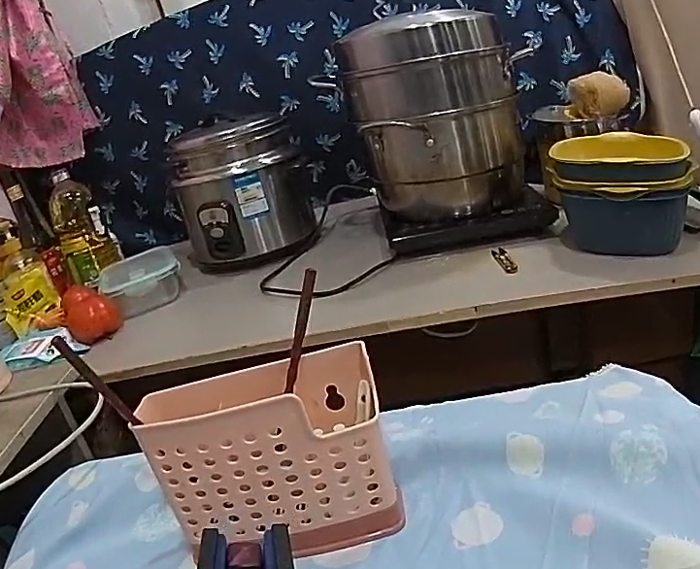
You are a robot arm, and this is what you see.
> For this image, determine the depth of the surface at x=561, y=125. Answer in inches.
~40.1 in
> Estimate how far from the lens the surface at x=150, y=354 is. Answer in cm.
~83.7 cm
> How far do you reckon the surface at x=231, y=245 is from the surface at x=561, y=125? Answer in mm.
~634 mm
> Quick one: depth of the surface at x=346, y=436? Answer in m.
~0.430 m
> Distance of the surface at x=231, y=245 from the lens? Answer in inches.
~41.7 in
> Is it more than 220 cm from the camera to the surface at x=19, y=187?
no
